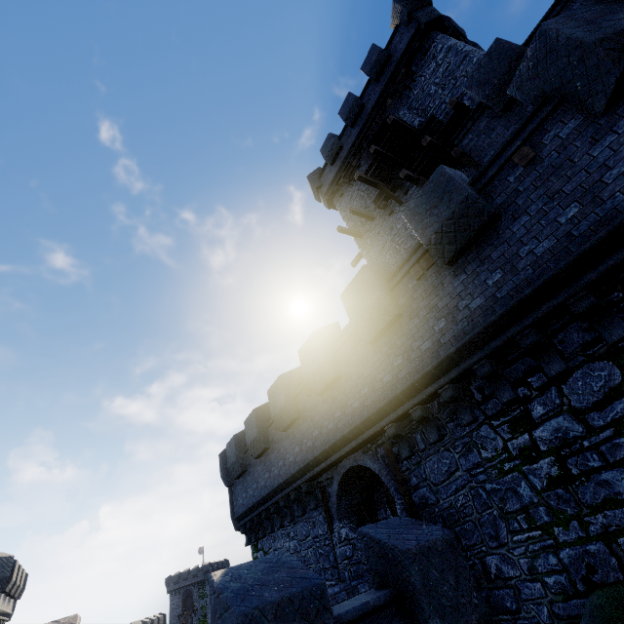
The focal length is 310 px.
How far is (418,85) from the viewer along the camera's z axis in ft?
51.0

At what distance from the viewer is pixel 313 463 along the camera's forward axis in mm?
10641

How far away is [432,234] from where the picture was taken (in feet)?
22.5

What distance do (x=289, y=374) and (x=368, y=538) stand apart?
23.2ft

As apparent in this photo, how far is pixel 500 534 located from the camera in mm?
5898

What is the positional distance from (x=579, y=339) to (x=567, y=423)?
1420 mm

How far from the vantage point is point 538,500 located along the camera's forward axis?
17.9ft

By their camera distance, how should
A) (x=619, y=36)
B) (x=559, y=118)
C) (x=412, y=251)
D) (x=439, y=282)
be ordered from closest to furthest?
(x=619, y=36) < (x=559, y=118) < (x=439, y=282) < (x=412, y=251)

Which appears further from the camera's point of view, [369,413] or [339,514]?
[339,514]

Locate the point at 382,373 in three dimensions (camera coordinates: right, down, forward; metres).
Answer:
(1.89, 1.65, 8.34)

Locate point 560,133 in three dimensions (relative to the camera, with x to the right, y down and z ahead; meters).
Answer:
(4.31, -3.11, 5.42)

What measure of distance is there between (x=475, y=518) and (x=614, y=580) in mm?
2109

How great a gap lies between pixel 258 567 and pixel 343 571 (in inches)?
222

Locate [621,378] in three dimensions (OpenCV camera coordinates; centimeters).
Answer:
(471, 102, 475)

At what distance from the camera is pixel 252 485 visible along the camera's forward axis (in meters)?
14.6

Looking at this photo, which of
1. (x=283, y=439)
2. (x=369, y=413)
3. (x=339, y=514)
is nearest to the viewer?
(x=369, y=413)

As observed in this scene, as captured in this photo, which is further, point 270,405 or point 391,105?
point 391,105

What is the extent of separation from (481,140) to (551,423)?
853cm

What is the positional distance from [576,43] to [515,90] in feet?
4.89

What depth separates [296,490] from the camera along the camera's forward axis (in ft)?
38.7

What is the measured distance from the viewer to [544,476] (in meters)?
5.42

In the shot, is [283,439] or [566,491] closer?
[566,491]

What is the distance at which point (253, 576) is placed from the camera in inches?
187
